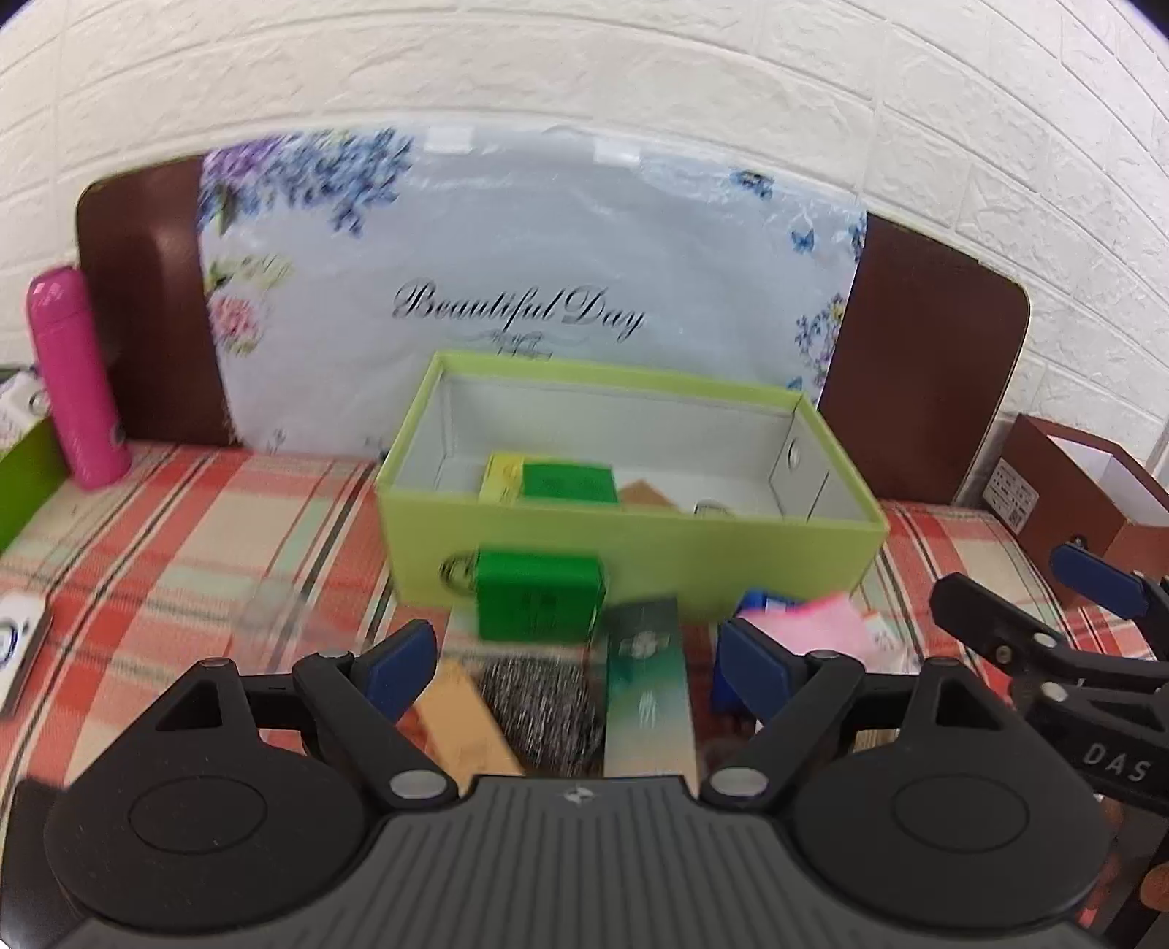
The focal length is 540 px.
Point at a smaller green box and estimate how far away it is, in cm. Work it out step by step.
Pixel: (533, 598)
Edges: (476, 594), (603, 599)
Apparent size = sqrt((603 - 476)^2 + (599 - 594)^2) = 127 px
Actual size: about 6.3 cm
Depth = focal length * actual size / apparent size = 540 * 6.3 / 127 = 26.8 cm
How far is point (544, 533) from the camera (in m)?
0.265
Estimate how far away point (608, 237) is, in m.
0.327
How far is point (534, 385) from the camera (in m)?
0.384
